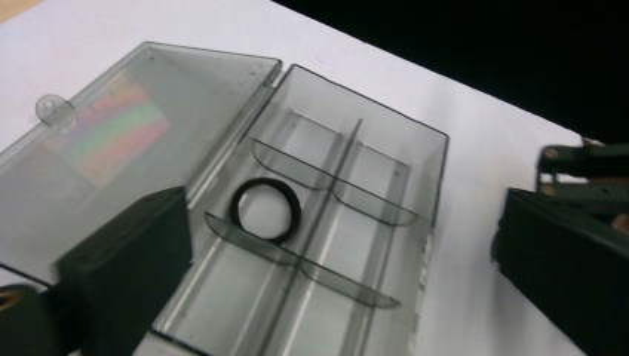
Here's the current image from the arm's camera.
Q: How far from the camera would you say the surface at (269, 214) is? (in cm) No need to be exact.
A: I'd say 21 cm.
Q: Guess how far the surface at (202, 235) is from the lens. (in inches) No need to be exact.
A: It's about 8 in away.
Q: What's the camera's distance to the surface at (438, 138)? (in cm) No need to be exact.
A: That's 23 cm.
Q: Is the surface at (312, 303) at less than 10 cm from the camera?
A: no
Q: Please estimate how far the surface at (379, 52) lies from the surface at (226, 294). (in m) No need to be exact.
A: ~0.27 m
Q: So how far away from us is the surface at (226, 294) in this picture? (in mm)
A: 181 mm from the camera.
